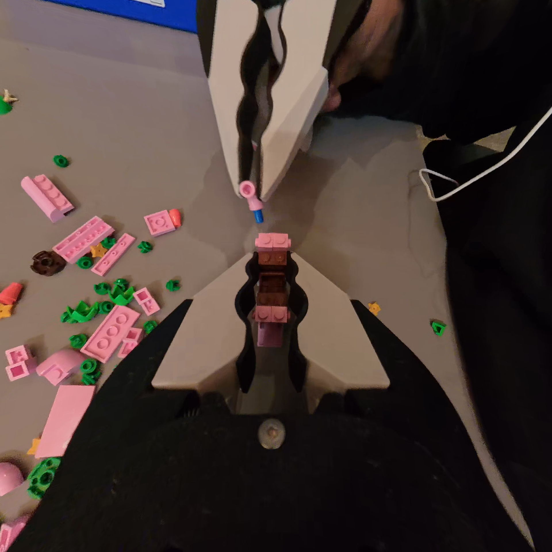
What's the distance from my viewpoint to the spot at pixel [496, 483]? 15.0 centimetres or so.
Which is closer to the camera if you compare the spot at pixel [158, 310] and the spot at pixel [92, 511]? The spot at pixel [92, 511], it seems.
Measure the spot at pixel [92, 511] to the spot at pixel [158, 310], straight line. Looks like 11.4 centimetres.
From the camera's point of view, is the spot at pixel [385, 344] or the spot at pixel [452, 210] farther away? That's the spot at pixel [452, 210].
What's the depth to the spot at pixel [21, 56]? Depth: 19.5 centimetres.
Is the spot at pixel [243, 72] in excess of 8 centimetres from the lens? Yes
